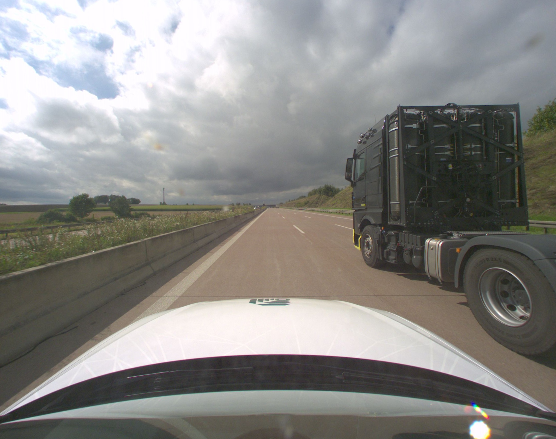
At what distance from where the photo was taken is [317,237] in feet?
40.2

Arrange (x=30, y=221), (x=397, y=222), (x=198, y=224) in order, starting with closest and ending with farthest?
(x=397, y=222)
(x=198, y=224)
(x=30, y=221)

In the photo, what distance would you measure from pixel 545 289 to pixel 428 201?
190cm

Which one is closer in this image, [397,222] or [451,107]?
[451,107]

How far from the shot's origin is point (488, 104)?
389cm

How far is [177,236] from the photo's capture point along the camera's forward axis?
752cm

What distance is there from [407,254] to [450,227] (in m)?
1.04

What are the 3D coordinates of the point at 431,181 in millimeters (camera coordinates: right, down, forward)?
(2393, -588, 3963)

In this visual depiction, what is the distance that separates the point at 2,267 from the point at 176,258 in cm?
427

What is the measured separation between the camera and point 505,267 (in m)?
2.83

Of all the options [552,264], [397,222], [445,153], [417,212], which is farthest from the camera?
[397,222]

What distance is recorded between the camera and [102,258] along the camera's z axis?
13.5 feet

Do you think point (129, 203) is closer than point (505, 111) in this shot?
No

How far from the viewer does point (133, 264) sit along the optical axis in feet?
16.6

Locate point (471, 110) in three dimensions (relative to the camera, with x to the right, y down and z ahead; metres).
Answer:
(2.96, -1.67, 3.86)

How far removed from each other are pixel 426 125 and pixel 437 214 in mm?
1413

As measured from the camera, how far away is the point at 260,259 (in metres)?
7.21

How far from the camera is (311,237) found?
12.2 m

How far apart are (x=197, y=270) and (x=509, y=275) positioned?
17.9ft

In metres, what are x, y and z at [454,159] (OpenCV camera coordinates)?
(2.65, -0.89, 3.82)

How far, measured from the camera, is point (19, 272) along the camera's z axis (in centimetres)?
279

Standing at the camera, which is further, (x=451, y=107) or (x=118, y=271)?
(x=118, y=271)

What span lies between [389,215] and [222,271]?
3.93 m
